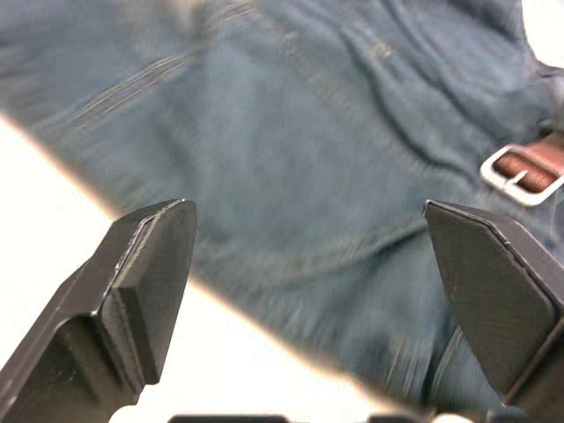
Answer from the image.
The range offset of point [150, 117] beyond point [469, 216] is 12 cm.
The range offset of point [522, 38] beyond point [168, 178] is 21 cm.
The range offset of point [84, 50] beyond point [302, 296] is 3 cm.
Along the camera's viewing axis, point [256, 223] is 19 cm out.
Between point [469, 216] and point [256, 223], the distance is 13 cm.
Point [522, 38] and point [84, 50] sit about 46 cm from each other.
Taking depth into account, point [302, 296] and point [150, 117] are 14 cm apart.
